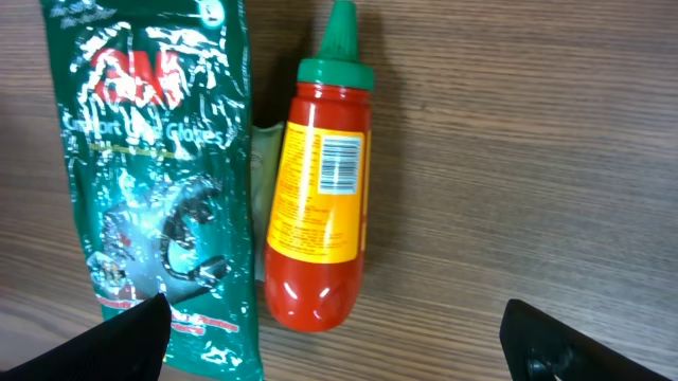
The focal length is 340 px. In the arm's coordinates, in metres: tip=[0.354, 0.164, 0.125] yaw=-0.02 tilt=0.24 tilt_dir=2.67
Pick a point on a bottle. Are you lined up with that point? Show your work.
Bottle: at (314, 255)
Spot straight below the gripper: (382, 176)
Offset right in the image ≈ -0.030 m
Offset up in the image ≈ -0.030 m
Image right, in the arm's axes = (cos(yaw), sin(yaw)) = (cos(-0.02), sin(-0.02)) = (1.000, -0.020)
Image up, in the arm's axes = (-sin(yaw), cos(yaw)) = (0.020, 1.000)
Move = offset right × image right + offset up × image up = -0.030 × (1.000, -0.020) + (-0.030) × (0.020, 1.000) = (-0.031, -0.029) m
Target = tip + move = (0.354, 0.164) + (-0.031, -0.029) = (0.323, 0.135) m
Distance to move = √((-0.031)² + (-0.029)²) = 0.042 m
Lined up (within 0.02 m)? 0.042 ≥ 0.02, so no
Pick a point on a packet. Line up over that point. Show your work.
Packet: at (149, 56)
Spot straight below the gripper: (382, 176)
Offset right in the image ≈ -0.128 m
Offset up in the image ≈ 0.073 m
Image right, in the arm's axes = (cos(yaw), sin(yaw)) = (cos(-0.02), sin(-0.02)) = (1.000, -0.020)
Image up, in the arm's axes = (-sin(yaw), cos(yaw)) = (0.020, 1.000)
Move = offset right × image right + offset up × image up = -0.128 × (1.000, -0.020) + 0.073 × (0.020, 1.000) = (-0.127, 0.076) m
Target = tip + move = (0.354, 0.164) + (-0.127, 0.076) = (0.227, 0.240) m
Distance to move = √((-0.127)² + 0.076²) = 0.148 m
Lined up before the move (within 0.02 m)? 0.148 ≥ 0.02, so no
